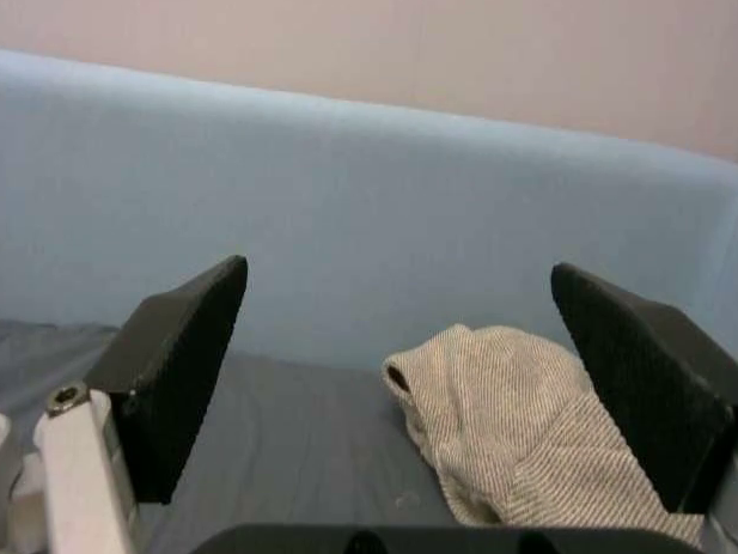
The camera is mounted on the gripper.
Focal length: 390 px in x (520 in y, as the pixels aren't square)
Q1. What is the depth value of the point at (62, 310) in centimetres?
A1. about 76 cm

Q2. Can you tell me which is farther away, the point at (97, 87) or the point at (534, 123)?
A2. the point at (534, 123)

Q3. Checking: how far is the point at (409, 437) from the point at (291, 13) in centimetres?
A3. about 62 cm

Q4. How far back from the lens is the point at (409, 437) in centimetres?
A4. about 56 cm

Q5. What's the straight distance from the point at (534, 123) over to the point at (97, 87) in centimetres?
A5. about 83 cm

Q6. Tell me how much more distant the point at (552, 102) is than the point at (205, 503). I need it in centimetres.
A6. about 35 cm

